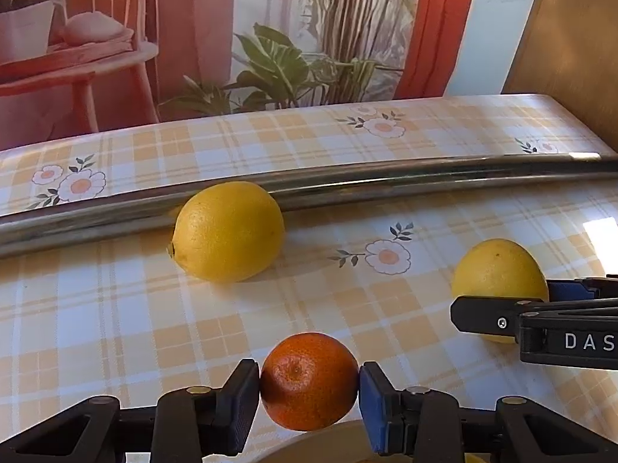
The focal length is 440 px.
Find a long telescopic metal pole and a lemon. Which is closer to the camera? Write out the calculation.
Long telescopic metal pole: at (359, 181), depth: about 29.8 cm
Lemon: at (230, 227), depth: about 22.6 cm
Depths: 22.6 < 29.8
Closer to the camera: lemon
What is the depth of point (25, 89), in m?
0.535
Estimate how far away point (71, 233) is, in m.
0.248
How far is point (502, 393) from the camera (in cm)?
22.7
